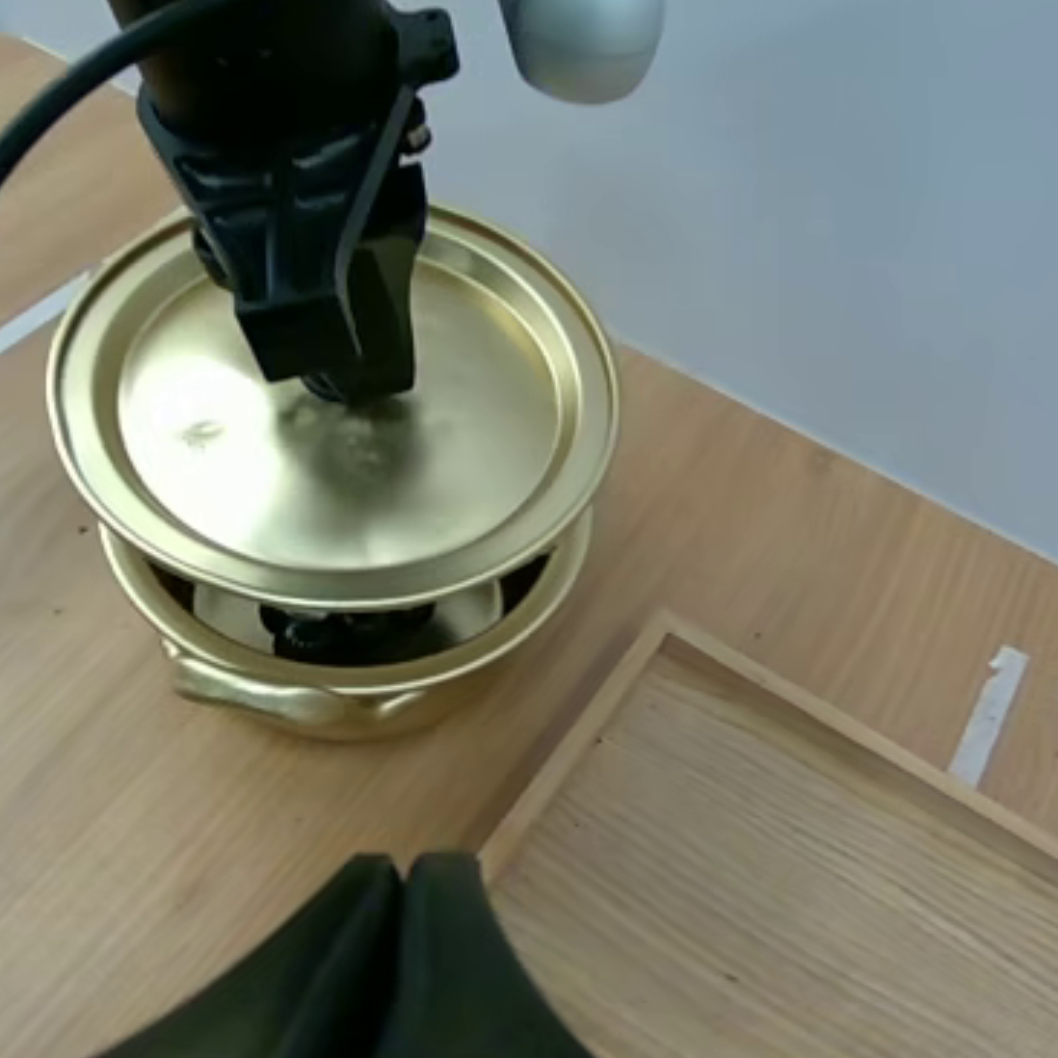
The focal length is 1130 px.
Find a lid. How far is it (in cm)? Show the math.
Position in the image: (281, 498)
Edges: (53, 421), (617, 402)
Span in pixels = sqrt((617 - 53)**2 + (421 - 402)**2) = 564 px
Actual span ~ 16.7 cm
Depth = focal length * actual span / span in pixels = 1130 * 16.7 / 564 = 33.5 cm
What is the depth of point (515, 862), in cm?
37.7
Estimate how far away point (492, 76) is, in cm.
48.7
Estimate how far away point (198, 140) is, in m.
0.233
